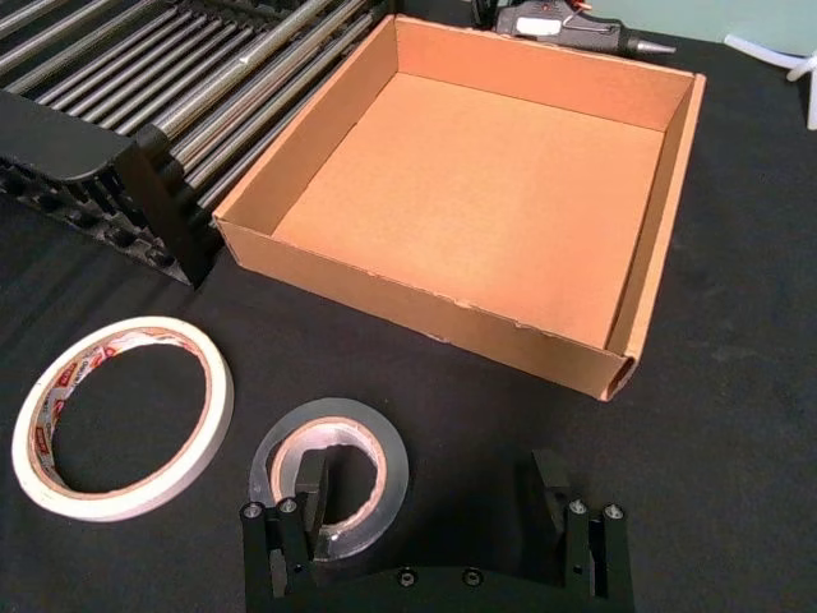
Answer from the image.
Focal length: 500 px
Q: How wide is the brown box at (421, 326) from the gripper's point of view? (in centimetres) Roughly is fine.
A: 20 centimetres
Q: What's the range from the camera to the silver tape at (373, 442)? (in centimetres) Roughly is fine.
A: 20 centimetres
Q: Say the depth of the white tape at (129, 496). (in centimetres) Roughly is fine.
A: 20 centimetres
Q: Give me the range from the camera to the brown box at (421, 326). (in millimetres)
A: 239 millimetres
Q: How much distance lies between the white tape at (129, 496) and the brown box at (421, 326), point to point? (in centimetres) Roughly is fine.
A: 14 centimetres
